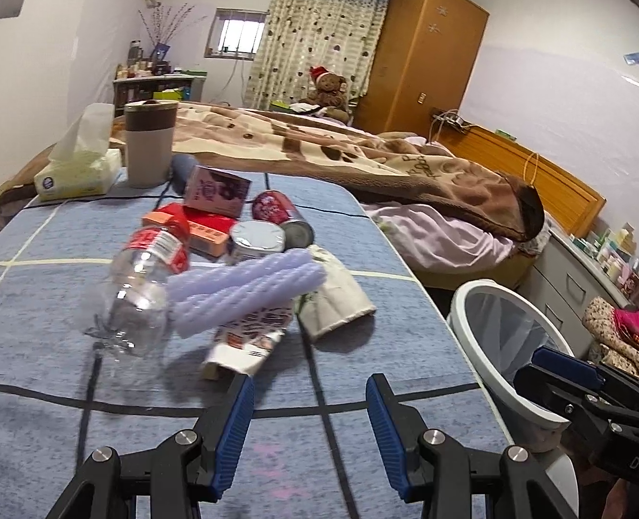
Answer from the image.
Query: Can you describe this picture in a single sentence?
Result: Black and blue gripper jaws face a pile of empty packaging, including a clear plastic bottle and a lilac foam sleeve, in a bedroom with a bed behind it.
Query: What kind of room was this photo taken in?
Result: It was taken in a bedroom.
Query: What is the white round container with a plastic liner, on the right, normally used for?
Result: It is used for holding rubbish until it is thrown out.
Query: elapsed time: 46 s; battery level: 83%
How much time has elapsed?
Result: 46 seconds have elapsed.
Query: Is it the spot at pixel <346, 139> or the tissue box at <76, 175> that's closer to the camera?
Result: the tissue box at <76, 175>
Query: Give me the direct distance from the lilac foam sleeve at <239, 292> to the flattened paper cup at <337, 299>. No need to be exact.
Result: 9 cm
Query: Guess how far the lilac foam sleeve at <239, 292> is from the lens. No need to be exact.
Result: 18 cm
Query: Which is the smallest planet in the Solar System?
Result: Mercury is the smallest planet in the Solar System.
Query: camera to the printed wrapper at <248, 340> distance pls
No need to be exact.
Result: 18 cm
